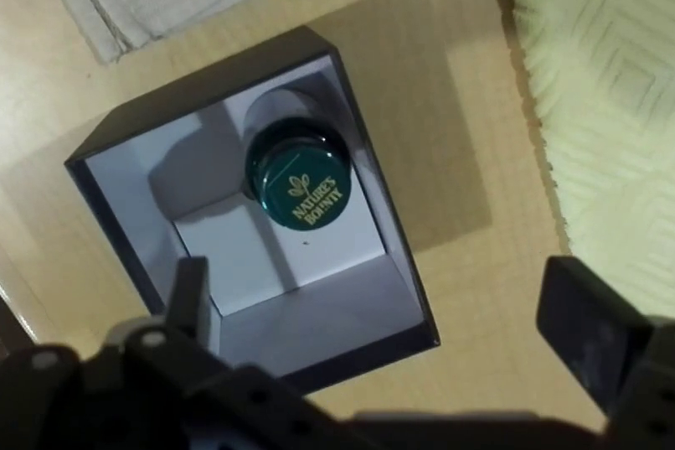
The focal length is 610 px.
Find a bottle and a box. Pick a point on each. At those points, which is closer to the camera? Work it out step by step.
Bottle: pixel (298, 166), depth ≈ 25.7 cm
Box: pixel (321, 310), depth ≈ 36.6 cm
Depths: 25.7 < 36.6
Closer to the camera: bottle
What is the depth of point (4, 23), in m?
0.33
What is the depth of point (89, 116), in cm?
35.4
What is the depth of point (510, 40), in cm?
34.8
